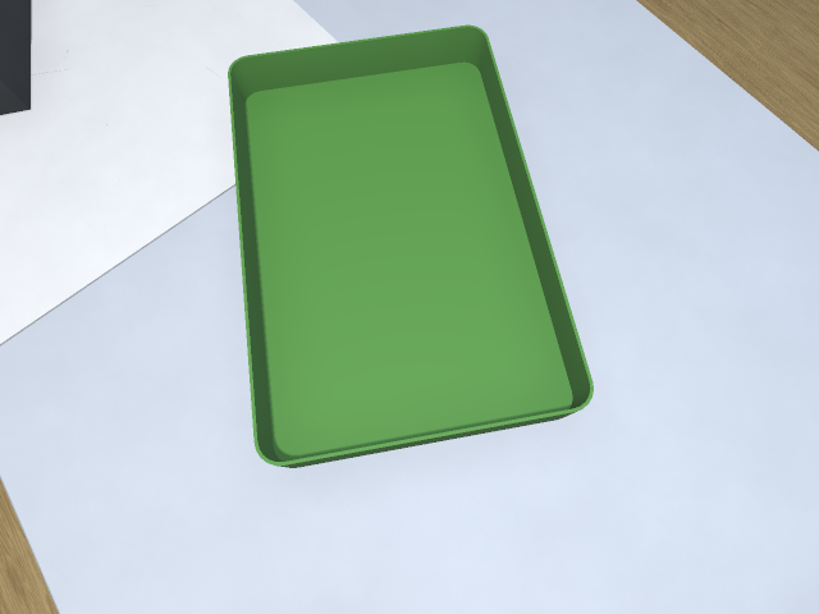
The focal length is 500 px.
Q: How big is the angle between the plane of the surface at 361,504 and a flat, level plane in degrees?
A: 0 degrees.
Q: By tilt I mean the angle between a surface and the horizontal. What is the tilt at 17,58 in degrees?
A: 90 degrees.
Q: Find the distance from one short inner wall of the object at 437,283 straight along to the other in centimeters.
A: 31.1 cm.
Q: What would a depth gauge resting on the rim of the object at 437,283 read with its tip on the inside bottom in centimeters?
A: 3.6 cm.
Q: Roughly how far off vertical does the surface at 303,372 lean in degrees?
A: 90 degrees.
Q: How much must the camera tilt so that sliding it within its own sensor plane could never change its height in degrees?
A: 20 degrees.
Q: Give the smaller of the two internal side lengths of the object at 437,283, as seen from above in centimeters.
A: 20.4 cm.
